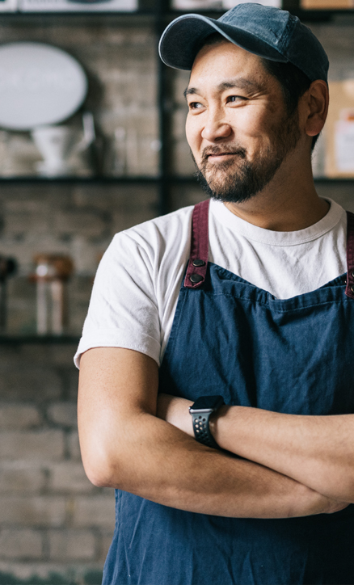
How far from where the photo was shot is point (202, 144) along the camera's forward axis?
112cm

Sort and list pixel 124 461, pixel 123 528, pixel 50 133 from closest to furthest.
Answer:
pixel 124 461 < pixel 123 528 < pixel 50 133

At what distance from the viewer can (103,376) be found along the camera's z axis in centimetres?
96

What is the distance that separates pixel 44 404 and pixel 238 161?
1739mm

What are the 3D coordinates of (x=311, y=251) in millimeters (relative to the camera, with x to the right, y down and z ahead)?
(293, -89, 1144)

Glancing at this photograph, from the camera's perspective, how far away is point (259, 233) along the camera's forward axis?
1.15 meters

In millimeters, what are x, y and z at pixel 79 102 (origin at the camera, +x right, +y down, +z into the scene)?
(-439, -857, 2361)

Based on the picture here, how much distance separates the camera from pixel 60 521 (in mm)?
2400

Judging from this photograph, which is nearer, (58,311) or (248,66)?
(248,66)

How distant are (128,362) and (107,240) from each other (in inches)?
61.3

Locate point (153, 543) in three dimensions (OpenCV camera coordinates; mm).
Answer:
(-46, 483, 1010)

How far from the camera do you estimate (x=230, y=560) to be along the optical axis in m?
0.97

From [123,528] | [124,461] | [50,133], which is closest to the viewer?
[124,461]

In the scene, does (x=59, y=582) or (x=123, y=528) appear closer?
(x=123, y=528)

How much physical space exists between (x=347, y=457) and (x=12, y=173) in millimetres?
1948

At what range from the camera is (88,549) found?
2.40m

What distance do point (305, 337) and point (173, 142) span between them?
5.37 feet

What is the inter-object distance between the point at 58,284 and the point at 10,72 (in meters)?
1.00

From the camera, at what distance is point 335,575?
100cm

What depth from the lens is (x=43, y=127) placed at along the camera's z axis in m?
2.37

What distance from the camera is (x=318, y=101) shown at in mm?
1199

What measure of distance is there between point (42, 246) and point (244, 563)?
5.97ft

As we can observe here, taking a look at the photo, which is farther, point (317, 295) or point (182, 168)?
point (182, 168)
